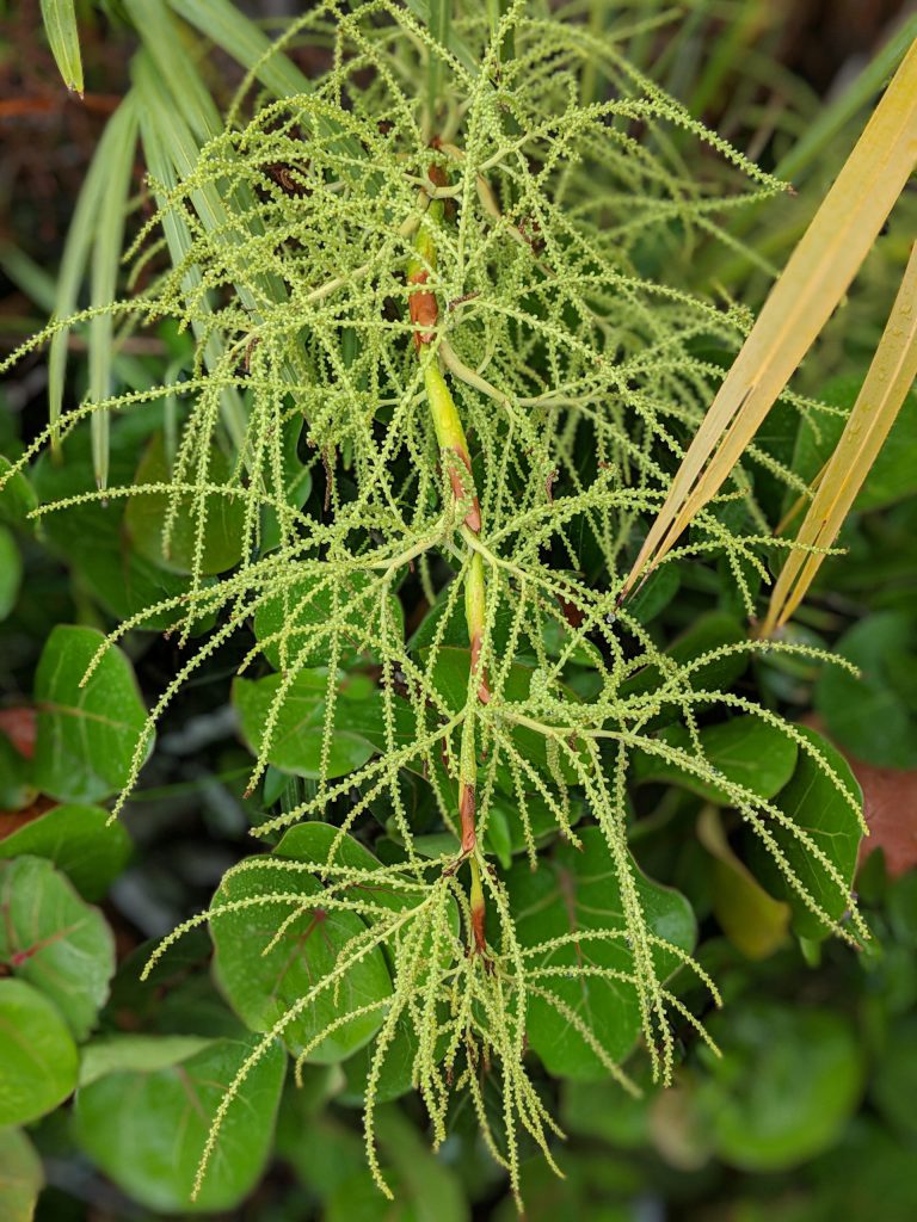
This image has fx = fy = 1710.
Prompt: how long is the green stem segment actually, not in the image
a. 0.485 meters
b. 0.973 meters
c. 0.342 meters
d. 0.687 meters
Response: c

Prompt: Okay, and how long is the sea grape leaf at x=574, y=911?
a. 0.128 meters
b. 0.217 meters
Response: a

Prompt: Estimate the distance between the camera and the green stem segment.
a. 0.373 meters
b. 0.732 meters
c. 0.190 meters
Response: b

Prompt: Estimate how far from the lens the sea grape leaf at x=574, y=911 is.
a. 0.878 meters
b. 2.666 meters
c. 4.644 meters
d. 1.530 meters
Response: a

